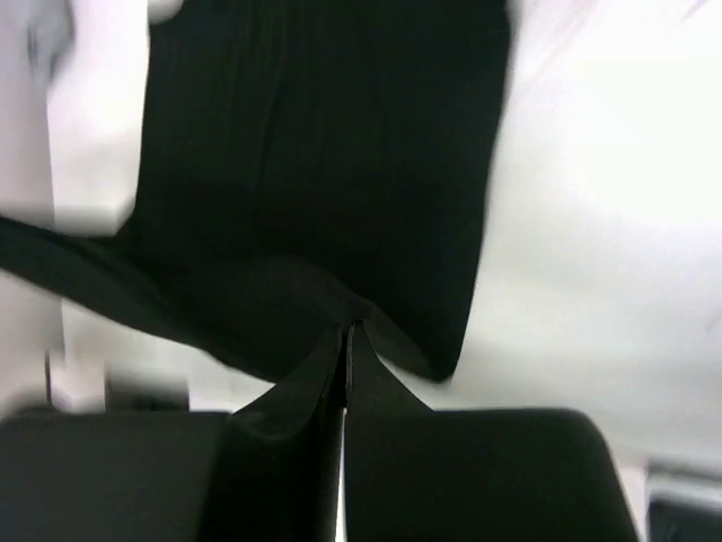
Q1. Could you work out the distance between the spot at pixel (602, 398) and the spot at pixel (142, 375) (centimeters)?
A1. 49.4 cm

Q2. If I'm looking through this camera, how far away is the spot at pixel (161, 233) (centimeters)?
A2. 45.3 cm

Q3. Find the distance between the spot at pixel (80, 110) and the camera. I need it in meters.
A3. 0.595 m

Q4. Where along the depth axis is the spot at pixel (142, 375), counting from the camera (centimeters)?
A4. 53.1 cm

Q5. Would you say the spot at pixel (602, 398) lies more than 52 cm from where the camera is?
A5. no

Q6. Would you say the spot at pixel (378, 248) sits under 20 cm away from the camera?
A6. no

